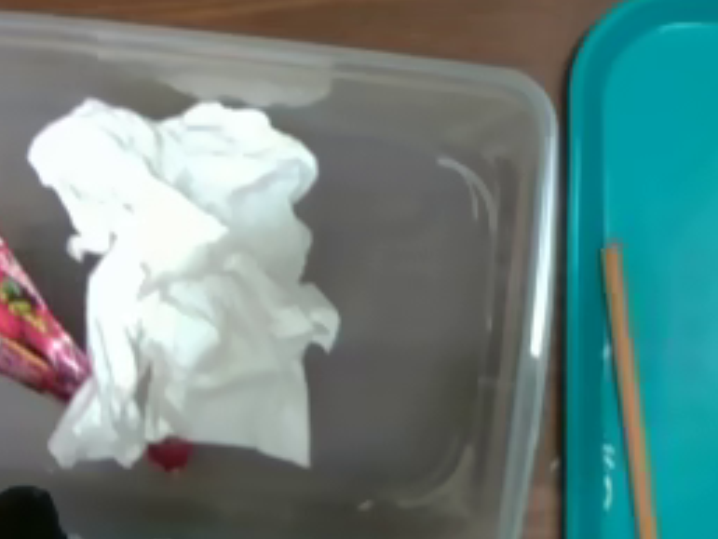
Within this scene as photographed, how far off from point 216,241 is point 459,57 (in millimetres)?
135

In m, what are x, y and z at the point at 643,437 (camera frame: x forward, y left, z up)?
(0.369, -0.119, -0.070)

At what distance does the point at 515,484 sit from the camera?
28.9 cm

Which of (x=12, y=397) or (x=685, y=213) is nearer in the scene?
(x=685, y=213)

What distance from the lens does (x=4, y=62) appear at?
0.37m

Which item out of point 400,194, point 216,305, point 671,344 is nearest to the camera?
point 216,305

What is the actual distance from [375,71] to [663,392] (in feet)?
0.60

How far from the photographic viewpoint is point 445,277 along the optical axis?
0.39 meters

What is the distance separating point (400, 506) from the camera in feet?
1.27

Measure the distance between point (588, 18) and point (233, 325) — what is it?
19.8 cm

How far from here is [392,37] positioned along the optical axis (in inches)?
15.77

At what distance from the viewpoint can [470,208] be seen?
387mm

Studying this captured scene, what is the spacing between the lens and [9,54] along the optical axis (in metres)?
0.36

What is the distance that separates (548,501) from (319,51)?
204 mm

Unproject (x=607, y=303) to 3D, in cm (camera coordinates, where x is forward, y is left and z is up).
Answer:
(37.2, -10.5, -1.4)

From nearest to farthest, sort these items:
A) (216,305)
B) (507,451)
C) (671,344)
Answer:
(507,451)
(216,305)
(671,344)

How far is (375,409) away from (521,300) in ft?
0.40

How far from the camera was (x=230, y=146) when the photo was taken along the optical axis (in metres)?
0.37

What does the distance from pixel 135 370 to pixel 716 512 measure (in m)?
0.24

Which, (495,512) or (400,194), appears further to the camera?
(400,194)

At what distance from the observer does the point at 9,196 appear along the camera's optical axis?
42.4 cm

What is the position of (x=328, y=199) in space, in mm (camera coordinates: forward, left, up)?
(398, 12, 30)

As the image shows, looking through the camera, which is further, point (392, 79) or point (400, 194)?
point (400, 194)
